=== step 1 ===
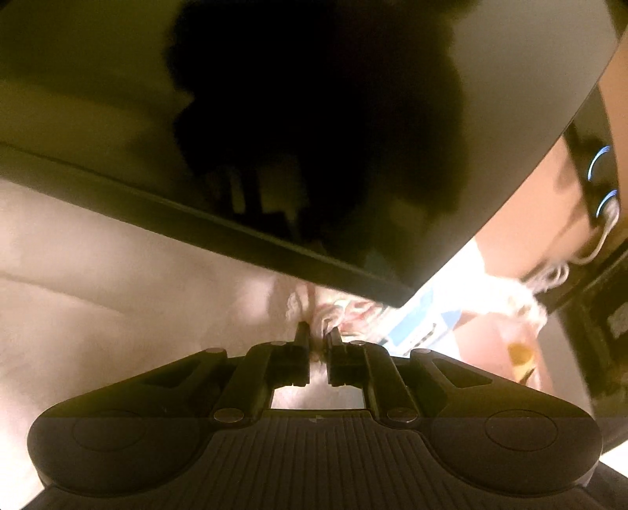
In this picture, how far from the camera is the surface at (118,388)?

Roughly 6.1 cm.

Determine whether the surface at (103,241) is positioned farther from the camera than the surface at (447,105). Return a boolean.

True

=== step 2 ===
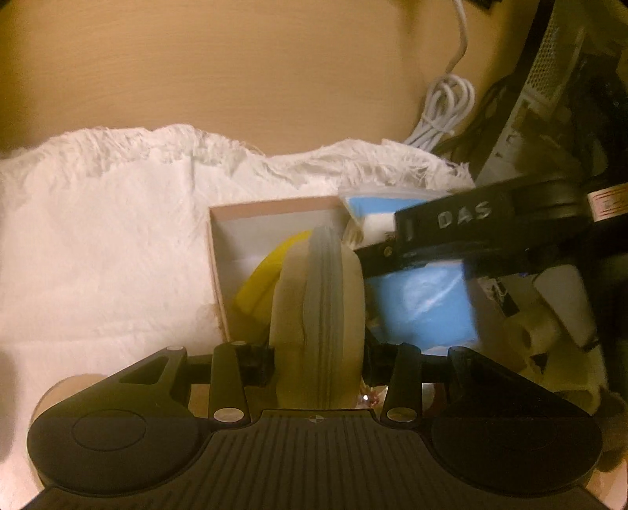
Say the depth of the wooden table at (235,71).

Roughly 22.5 cm.

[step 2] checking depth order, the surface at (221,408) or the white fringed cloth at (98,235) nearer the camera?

The surface at (221,408).

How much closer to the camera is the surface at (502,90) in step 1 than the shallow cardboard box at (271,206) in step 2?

14.5 cm.

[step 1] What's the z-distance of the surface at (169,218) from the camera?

Roughly 11.7 cm.

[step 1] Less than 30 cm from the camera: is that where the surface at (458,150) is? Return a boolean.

True

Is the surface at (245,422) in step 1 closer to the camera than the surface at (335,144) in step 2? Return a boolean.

True

